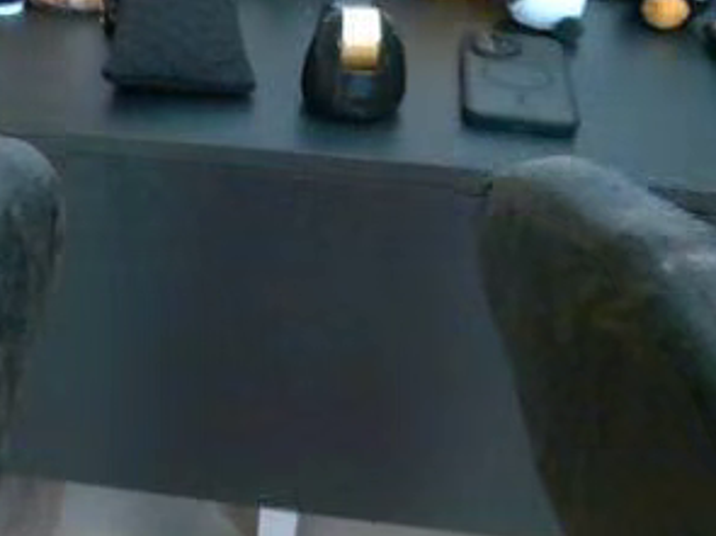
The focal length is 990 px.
In terms of distance to the camera, between pixel 571,449 and pixel 127,66 the larger belongs to pixel 127,66.
In terms of distance to the camera, between pixel 627,396 and pixel 695,59 the larger belongs to pixel 695,59.
The distance between the lens and pixel 612,314 is 78 mm.
The Euclidean distance from pixel 571,449 to pixel 566,284 measures 14 mm.
The estimated depth of pixel 707,389 from the camera is 67 mm.
Looking through the camera, pixel 566,284 is about 85 mm away.
Measured point to point, pixel 695,59 and pixel 612,314 are 806 mm apart.
